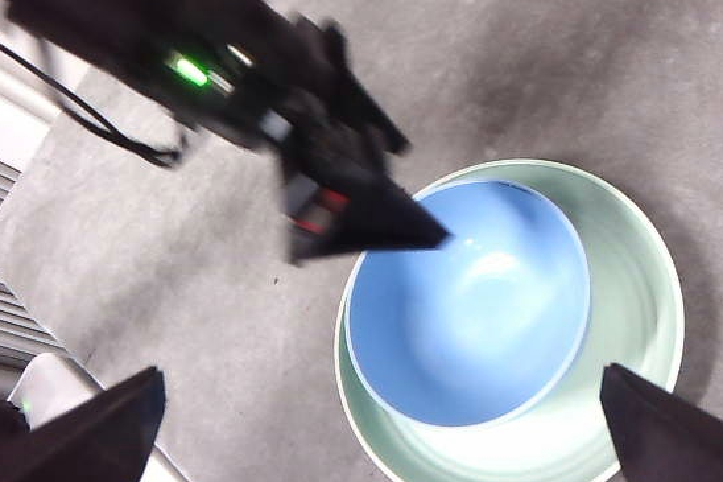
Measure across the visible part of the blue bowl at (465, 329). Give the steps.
Physical span ≈ 13.0 cm
Opposite edges: (468, 182), (468, 424)
Span in pixels = 424 − 182 = 242 px
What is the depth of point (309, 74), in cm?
26.5
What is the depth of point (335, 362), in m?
0.370
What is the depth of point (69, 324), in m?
0.576
